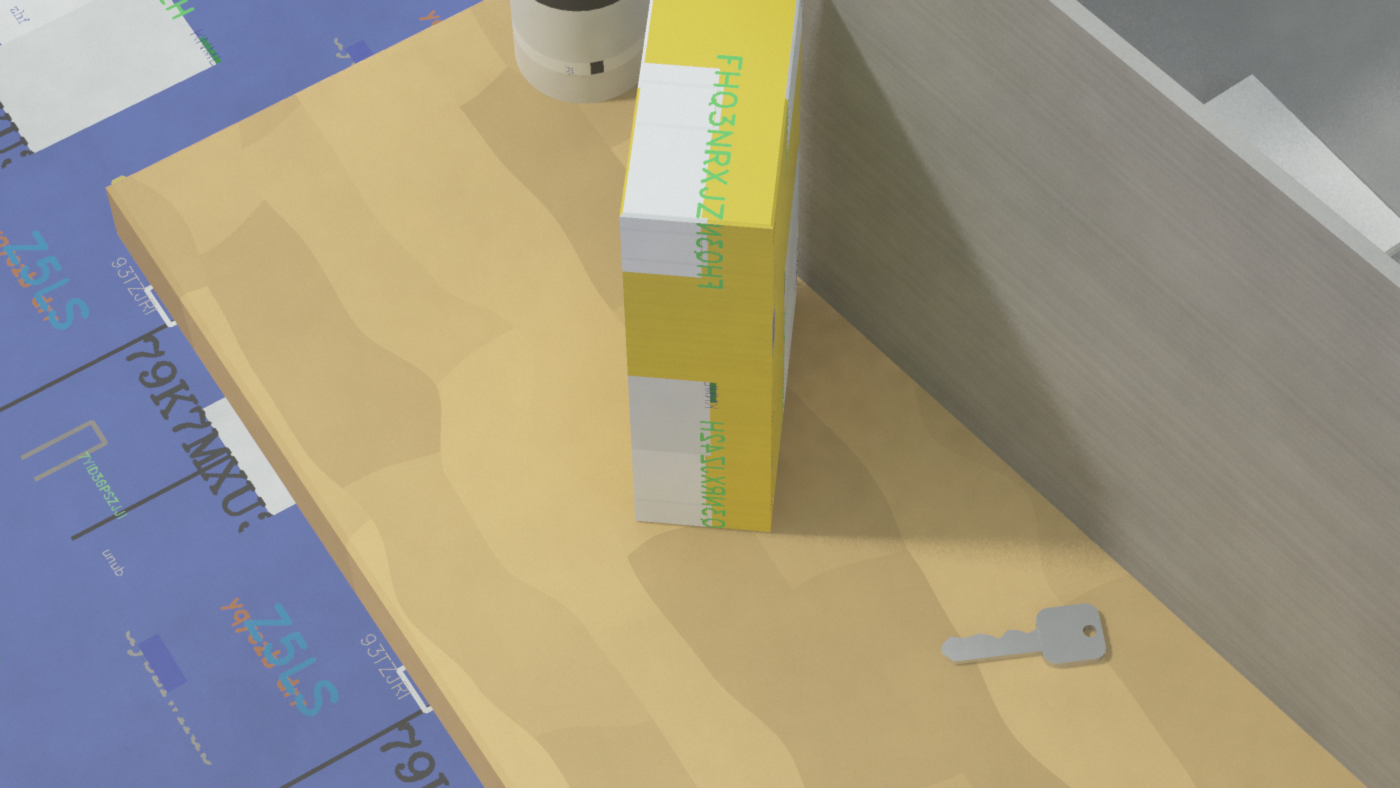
Where along the depth axis is the key @ (1045,640), counting from the camera?
1. 107.3 centimetres
2. 56.0 centimetres
1.
Determine whether the surface at (734,45) is located at a distance greater than 200 centimetres from the camera.
1. Yes
2. No
2.
Depth estimate for the surface at (322,783), please.
1. 970.0 centimetres
2. 315.0 centimetres
3. 179.5 centimetres
4. 552.7 centimetres
3.
Checking: how far is the surface at (724,594) from my camera right now?
1. 233.5 centimetres
2. 502.0 centimetres
3. 108.6 centimetres
3.
Who's farther from the camera here, the surface at (609,235) or the box @ (711,257)?
1. the box @ (711,257)
2. the surface at (609,235)
2.
What is the distance between the camera and the surface at (268,773)?
1. 179.8 centimetres
2. 303.5 centimetres
1.
